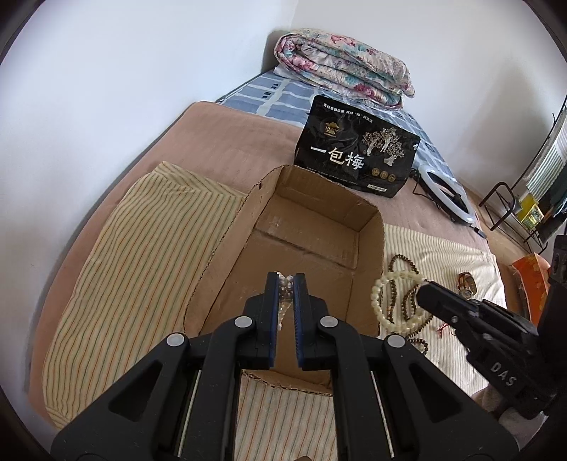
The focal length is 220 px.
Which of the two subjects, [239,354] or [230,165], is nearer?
[239,354]

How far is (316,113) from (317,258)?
0.247 metres

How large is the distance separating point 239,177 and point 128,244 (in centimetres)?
21.0

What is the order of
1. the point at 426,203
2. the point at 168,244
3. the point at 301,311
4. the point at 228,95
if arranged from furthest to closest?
the point at 228,95 → the point at 426,203 → the point at 168,244 → the point at 301,311

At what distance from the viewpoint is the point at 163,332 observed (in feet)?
0.617

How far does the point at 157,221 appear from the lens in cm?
26.4

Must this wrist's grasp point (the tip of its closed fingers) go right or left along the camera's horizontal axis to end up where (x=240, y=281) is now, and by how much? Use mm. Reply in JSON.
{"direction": "left", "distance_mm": 51}

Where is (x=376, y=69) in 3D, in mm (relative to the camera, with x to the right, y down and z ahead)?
(443, -742, 791)

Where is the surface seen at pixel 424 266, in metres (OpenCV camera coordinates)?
(0.261, 0.079, 0.342)

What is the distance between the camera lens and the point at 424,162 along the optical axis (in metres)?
0.697

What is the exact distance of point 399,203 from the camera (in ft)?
1.471

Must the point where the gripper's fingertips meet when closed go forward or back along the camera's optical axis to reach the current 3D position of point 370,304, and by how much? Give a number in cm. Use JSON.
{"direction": "forward", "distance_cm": 9.1}

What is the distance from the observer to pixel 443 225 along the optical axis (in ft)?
1.479

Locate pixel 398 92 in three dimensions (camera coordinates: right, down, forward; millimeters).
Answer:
(586, -671, 860)

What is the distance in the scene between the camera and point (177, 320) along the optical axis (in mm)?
201

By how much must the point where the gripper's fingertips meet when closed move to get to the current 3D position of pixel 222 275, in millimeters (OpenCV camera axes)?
(-66, 21, 93)

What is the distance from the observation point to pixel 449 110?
118.5 cm

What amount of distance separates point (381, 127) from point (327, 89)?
0.767m

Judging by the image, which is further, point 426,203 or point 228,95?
point 228,95

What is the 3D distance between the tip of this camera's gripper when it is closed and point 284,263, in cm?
14.6

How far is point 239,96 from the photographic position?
0.641 meters

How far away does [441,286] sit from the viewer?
137 millimetres

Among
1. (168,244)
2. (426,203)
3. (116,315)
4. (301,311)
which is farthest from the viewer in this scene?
(426,203)

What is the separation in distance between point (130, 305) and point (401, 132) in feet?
1.683

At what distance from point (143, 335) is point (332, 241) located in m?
0.280

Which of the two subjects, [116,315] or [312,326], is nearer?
[312,326]

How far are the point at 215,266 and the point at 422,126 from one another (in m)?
1.840
